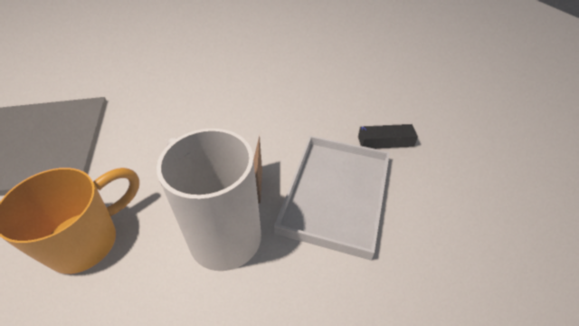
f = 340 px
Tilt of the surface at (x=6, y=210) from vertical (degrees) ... 3
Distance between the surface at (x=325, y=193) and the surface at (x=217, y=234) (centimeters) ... 14.2
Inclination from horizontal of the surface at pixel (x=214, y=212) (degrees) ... 90
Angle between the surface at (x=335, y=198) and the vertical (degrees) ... 90
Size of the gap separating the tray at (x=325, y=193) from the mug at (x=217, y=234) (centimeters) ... 1.3
